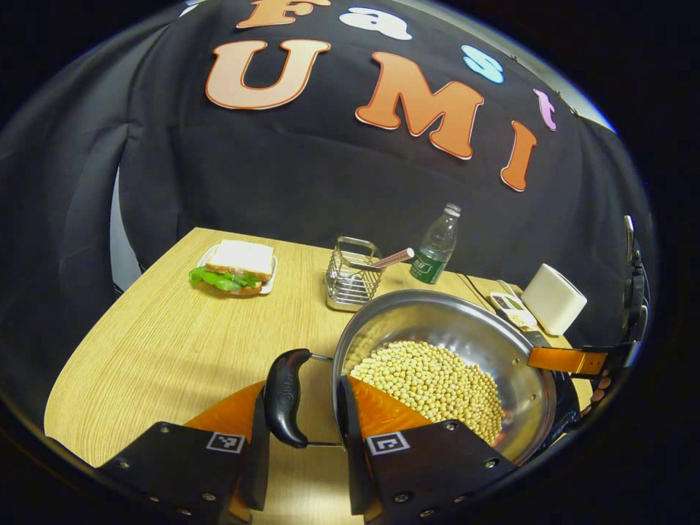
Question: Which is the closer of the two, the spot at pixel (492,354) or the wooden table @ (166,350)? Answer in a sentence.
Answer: Between the spot at pixel (492,354) and the wooden table @ (166,350), the one more in the foreground is the wooden table @ (166,350).

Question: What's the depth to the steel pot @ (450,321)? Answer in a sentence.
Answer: The depth of the steel pot @ (450,321) is 267 mm.

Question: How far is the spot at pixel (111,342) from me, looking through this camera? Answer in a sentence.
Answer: The distance from the camera to the spot at pixel (111,342) is 148 mm.

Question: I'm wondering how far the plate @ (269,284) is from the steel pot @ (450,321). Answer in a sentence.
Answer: The steel pot @ (450,321) and the plate @ (269,284) are 282 mm apart.

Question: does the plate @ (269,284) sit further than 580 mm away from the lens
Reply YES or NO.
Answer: NO

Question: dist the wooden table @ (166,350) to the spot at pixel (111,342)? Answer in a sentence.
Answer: The spot at pixel (111,342) lies at a distance from the wooden table @ (166,350) of about 80 mm.

